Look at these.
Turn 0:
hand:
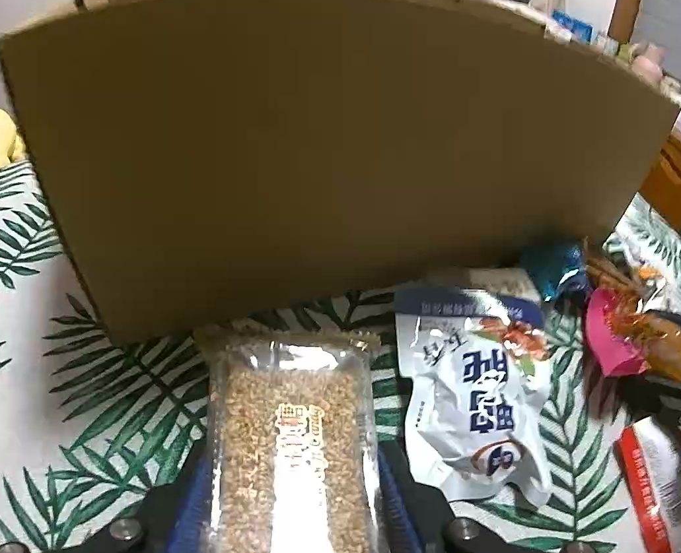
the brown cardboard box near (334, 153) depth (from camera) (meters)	0.117
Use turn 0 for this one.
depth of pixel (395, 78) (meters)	0.104
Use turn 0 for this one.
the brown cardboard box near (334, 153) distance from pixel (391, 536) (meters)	0.104
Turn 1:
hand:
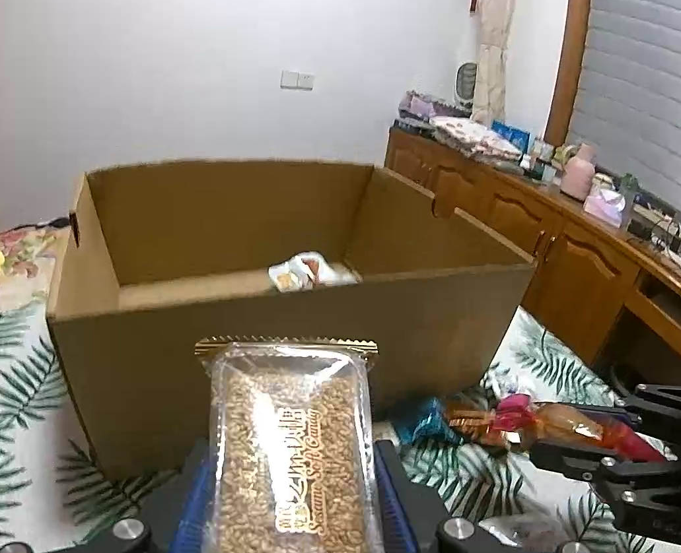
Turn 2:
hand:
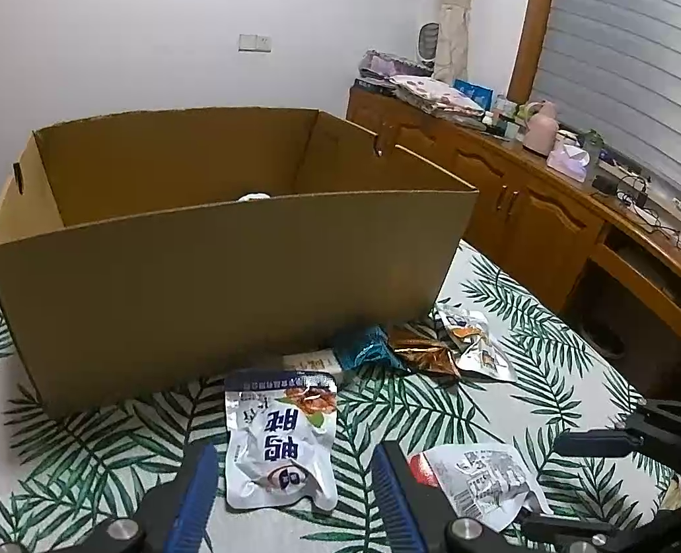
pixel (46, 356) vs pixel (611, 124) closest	pixel (46, 356)
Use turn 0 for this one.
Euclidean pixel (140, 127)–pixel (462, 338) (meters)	0.129
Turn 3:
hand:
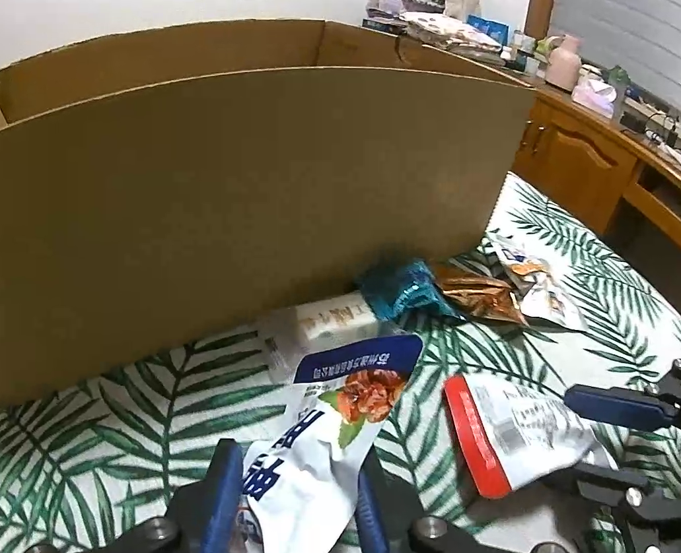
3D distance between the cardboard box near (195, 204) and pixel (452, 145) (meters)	0.125
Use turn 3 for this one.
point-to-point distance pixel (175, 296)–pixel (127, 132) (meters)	0.076
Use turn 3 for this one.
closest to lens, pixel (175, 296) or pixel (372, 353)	pixel (372, 353)
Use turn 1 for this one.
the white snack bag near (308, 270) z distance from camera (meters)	0.417
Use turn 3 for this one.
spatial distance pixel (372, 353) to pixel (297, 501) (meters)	0.054
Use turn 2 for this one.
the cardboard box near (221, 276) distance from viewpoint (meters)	0.202
